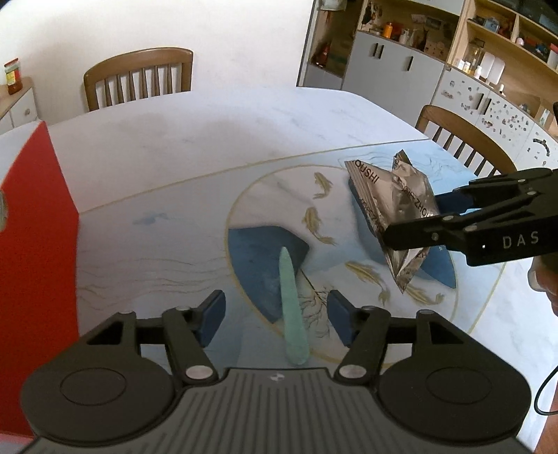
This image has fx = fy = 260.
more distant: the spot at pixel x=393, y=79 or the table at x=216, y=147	the spot at pixel x=393, y=79
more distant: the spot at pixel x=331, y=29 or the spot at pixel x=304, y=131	the spot at pixel x=331, y=29
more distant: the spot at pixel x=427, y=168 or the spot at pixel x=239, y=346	the spot at pixel x=427, y=168
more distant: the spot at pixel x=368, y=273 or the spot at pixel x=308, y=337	the spot at pixel x=368, y=273
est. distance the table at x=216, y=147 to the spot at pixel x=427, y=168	35.1 cm
